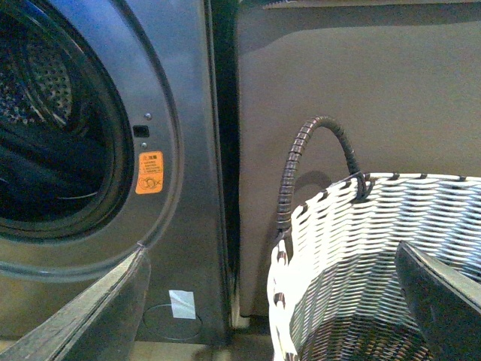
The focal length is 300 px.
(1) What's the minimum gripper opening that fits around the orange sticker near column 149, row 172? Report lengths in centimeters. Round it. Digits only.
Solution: 3
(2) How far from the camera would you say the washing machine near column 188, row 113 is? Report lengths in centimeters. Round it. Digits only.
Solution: 34
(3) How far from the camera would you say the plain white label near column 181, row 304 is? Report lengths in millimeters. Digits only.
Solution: 500
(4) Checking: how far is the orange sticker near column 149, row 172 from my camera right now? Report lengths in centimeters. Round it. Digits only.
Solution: 38
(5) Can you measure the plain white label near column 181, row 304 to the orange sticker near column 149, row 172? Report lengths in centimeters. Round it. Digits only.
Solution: 25
